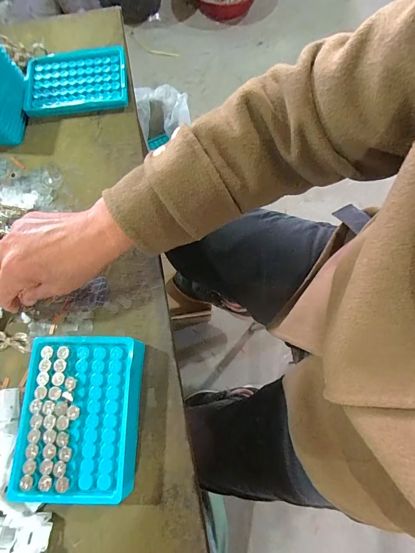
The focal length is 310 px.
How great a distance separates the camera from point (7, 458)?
0.278m

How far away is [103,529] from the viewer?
0.891ft

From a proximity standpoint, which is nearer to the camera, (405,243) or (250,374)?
(405,243)

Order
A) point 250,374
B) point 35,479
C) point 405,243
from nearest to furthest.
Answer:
point 405,243 → point 35,479 → point 250,374

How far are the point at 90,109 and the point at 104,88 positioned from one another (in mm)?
34

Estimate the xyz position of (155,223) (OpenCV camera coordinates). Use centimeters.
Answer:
(-4.6, -4.8, 27.7)

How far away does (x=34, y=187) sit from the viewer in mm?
372

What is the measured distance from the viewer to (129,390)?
11.07 inches

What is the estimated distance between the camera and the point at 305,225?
0.462m

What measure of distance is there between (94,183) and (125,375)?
0.233m

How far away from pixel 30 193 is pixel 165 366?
26.0 cm

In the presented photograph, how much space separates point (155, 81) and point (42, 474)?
1.436m

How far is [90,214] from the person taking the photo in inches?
11.10

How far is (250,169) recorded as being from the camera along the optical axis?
278mm

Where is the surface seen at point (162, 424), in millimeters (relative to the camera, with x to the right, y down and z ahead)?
(-43, 142, 295)

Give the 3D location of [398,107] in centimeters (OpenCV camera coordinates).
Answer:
(12.5, -11.0, 20.1)

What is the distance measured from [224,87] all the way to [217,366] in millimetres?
1164

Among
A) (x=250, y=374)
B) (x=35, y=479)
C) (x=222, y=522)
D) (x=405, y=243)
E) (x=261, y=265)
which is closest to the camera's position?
(x=405, y=243)

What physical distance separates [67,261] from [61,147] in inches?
7.98

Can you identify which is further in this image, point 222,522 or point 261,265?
point 222,522

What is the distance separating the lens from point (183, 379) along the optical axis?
93.5 cm

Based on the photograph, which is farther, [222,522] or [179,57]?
[179,57]

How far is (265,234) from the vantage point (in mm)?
452
